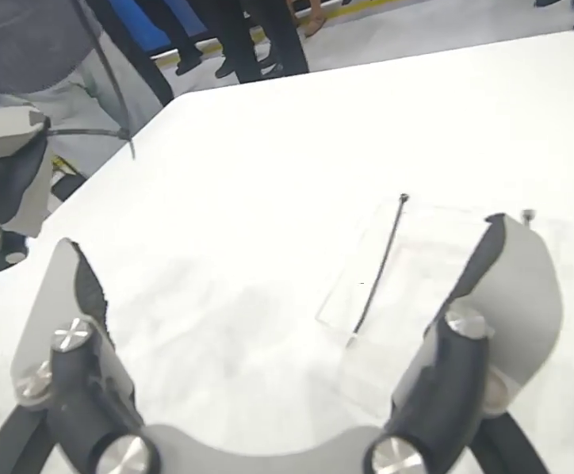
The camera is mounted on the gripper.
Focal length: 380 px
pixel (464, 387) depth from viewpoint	7.0 centimeters
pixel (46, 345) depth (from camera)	8.2 centimeters
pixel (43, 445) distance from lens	7.4 centimeters
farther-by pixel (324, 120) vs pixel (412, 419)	32.4 centimeters
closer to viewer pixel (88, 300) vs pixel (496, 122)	pixel (88, 300)
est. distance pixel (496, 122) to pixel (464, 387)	27.8 centimeters
